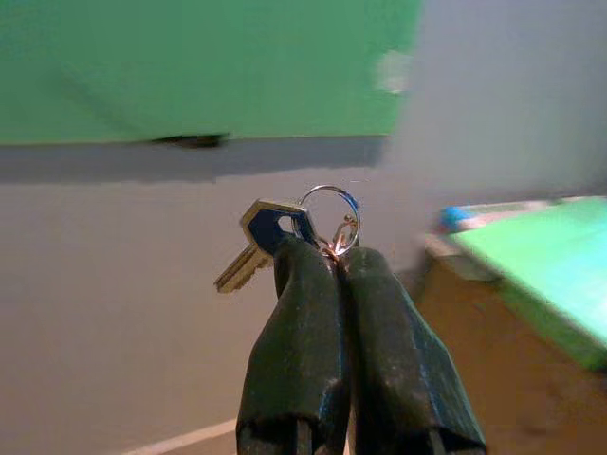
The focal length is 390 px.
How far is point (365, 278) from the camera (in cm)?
7.6
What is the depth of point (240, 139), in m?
0.469
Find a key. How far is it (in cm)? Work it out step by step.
Pixel: (264, 232)
Endpoints: (242, 217), (271, 265)
Apparent span = √((271 - 242)² + (265 - 217)²) = 56 px
Real span ≈ 1.6 cm
Depth = focal length · real span / apparent span = 390 · 1.6 / 56 = 11.1 cm
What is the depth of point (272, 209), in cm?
10.7
